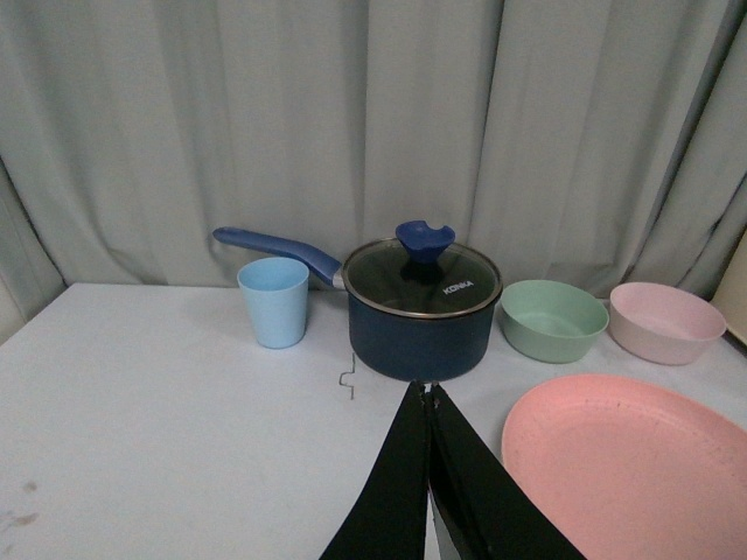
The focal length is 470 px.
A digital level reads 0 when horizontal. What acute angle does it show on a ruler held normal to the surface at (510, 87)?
6°

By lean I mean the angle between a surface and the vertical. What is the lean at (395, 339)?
4°

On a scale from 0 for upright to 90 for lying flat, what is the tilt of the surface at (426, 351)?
5°

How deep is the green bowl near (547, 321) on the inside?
0.042 m

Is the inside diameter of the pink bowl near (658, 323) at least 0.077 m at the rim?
yes

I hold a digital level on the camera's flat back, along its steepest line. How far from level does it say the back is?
60°

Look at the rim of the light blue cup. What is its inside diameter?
0.071 m

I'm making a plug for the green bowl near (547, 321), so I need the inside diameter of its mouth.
0.115 m

